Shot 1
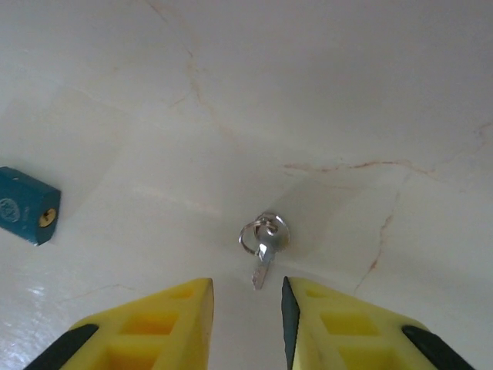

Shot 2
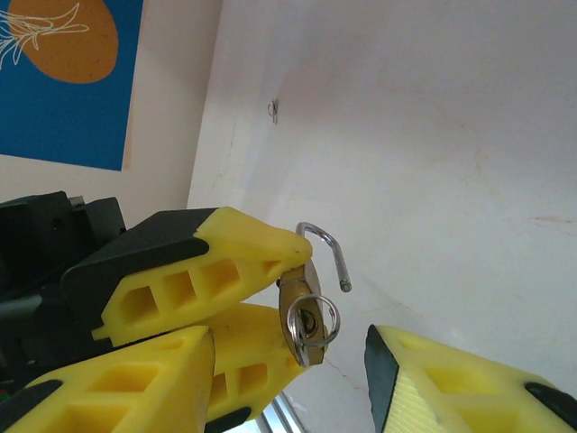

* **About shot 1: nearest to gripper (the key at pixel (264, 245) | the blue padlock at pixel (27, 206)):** key
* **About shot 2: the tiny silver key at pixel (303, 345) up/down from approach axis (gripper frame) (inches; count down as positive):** 0.5
